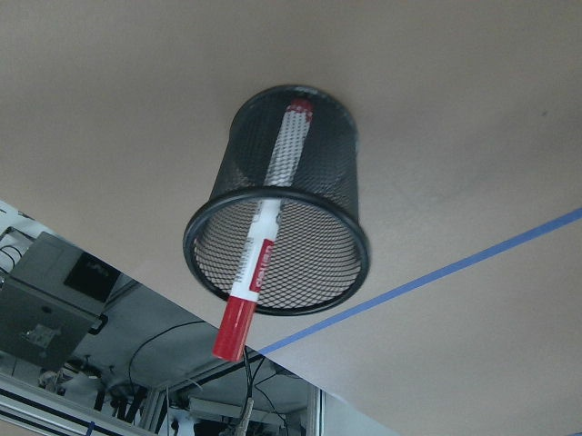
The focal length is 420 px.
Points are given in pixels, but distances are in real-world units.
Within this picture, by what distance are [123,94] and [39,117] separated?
64 mm

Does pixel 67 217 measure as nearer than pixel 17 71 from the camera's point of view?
No

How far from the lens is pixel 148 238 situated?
348 millimetres

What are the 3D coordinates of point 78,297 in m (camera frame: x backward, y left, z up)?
(-1.412, 0.711, -0.261)

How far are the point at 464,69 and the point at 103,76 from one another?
0.687 feet

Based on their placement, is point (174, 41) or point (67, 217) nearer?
point (174, 41)

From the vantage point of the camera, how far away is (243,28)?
0.744 ft

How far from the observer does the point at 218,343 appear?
0.701 ft

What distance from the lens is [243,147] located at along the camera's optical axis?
0.216 metres

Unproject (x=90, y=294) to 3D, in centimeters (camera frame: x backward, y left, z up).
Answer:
(-144.0, 68.4, -25.6)

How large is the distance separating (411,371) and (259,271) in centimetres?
32.5

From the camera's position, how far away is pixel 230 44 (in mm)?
234

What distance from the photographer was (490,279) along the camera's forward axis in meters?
0.354

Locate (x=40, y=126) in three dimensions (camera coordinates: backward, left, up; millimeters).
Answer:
(-281, 167, 62)

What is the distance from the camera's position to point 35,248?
4.668 ft

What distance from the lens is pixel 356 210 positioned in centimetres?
21.3

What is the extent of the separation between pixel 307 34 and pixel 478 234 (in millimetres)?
197

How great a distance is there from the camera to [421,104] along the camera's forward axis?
0.250 m

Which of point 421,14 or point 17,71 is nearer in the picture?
point 421,14

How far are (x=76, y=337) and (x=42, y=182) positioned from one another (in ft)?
4.555

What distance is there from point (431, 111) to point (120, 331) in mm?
1959

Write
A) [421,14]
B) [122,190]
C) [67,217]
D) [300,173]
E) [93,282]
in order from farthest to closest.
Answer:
[93,282], [67,217], [122,190], [421,14], [300,173]

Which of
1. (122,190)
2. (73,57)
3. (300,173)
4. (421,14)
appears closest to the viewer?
(300,173)
